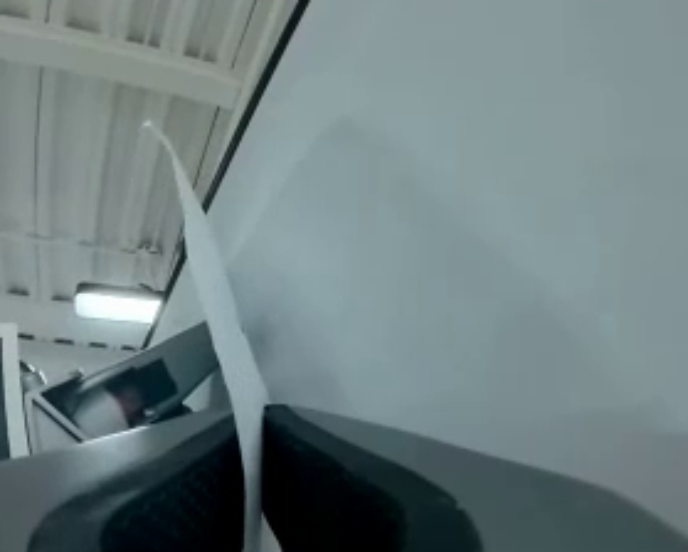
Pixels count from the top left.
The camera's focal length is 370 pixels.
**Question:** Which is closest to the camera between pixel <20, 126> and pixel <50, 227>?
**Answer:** Pixel <20, 126> is in front.

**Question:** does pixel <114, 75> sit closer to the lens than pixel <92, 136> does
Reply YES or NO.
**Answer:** YES

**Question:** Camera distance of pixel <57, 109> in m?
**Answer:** 1.088 m or so.

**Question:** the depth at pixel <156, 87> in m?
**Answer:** The camera is 1.035 m from pixel <156, 87>.

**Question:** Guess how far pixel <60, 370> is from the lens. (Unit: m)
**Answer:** Roughly 1.935 m from the viewpoint.

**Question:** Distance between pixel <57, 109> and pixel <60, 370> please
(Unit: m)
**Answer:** I get 1.693 m.

